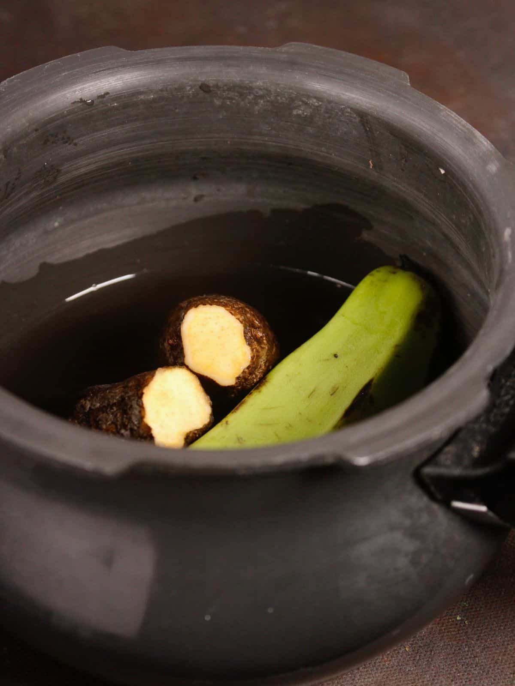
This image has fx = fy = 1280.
How broad is the green raw banana at pixel 343,365? I need it in cm. Leave out the unit.
=> 4.0
Depth reading at the green raw banana at pixel 343,365? I need it in cm. Leave out the unit.
=> 52.1
